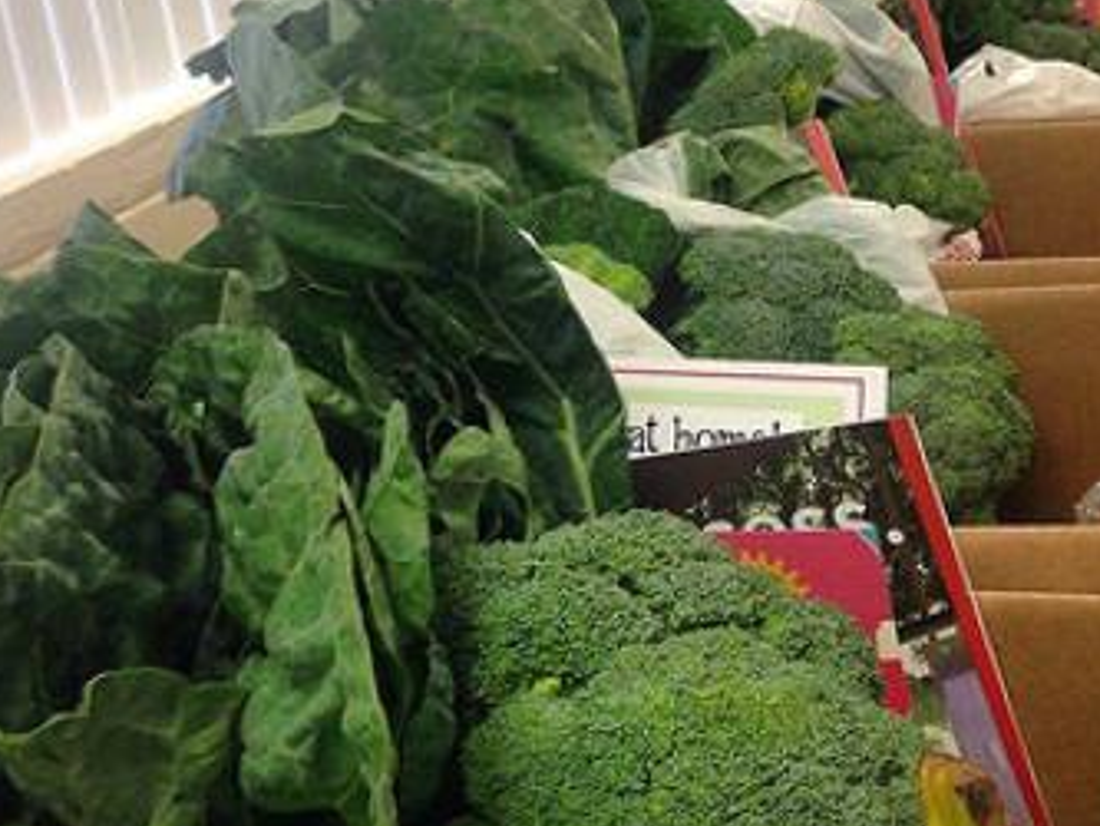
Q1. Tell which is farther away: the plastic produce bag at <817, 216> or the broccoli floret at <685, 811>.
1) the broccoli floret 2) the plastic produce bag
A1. 2

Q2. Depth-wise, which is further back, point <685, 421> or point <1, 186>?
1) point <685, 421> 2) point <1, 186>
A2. 2

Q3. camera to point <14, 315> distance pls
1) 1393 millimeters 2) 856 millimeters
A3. 2

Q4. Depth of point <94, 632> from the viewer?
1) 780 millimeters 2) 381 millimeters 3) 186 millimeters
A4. 1

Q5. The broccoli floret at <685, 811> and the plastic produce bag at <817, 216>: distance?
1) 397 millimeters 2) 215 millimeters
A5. 1

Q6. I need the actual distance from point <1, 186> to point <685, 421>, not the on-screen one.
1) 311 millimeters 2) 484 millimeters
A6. 2

